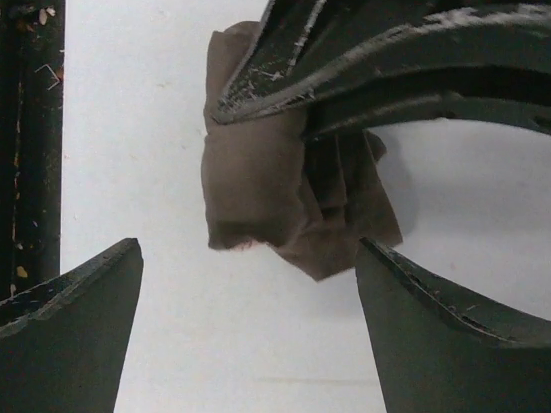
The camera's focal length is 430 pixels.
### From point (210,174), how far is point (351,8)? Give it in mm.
77

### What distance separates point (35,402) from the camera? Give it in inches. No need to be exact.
3

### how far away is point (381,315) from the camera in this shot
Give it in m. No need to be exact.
0.12

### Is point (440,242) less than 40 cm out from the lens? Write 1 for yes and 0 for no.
1

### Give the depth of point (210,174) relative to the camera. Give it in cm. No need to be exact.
16

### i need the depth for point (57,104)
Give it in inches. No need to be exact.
8

